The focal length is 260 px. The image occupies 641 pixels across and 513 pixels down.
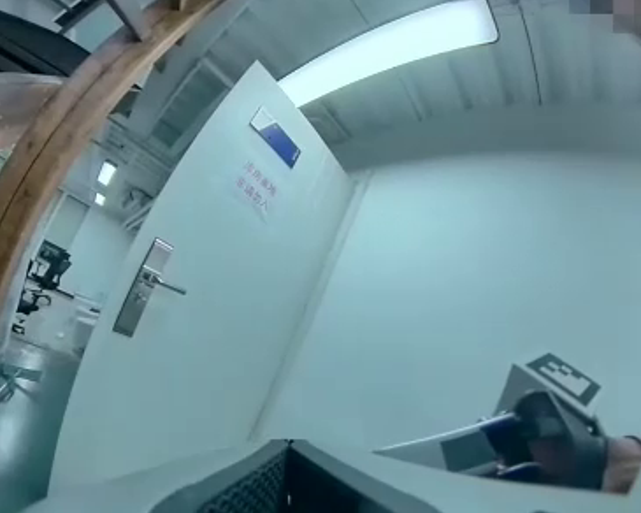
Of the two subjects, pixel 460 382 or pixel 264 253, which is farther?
pixel 264 253

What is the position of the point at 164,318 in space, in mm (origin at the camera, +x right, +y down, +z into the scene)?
(-557, 210, 826)

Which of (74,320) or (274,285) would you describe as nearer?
(274,285)

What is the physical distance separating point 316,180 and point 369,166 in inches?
19.36

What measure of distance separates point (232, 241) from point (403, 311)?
78.7cm

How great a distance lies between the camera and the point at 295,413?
1127mm

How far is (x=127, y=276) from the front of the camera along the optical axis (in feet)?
2.384

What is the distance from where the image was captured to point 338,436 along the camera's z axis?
985mm

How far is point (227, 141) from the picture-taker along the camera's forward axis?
0.991 metres

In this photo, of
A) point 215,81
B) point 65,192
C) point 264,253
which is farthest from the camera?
point 65,192

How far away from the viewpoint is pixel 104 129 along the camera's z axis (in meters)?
2.673

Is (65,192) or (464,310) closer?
(464,310)

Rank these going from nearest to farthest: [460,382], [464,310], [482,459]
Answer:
1. [482,459]
2. [460,382]
3. [464,310]

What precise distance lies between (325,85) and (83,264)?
5.350 meters

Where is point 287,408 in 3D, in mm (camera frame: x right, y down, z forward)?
(-153, 748, 1160)

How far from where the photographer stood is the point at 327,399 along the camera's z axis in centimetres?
109.4

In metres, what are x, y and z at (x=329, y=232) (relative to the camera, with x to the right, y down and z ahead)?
(0.050, -0.134, 1.515)

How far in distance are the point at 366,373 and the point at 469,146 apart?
1.310m

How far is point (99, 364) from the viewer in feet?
2.101

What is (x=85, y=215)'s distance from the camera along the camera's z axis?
410.6 centimetres

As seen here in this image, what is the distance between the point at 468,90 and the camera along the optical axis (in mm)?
1436

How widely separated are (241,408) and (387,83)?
203.3cm

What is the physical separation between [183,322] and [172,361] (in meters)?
0.158
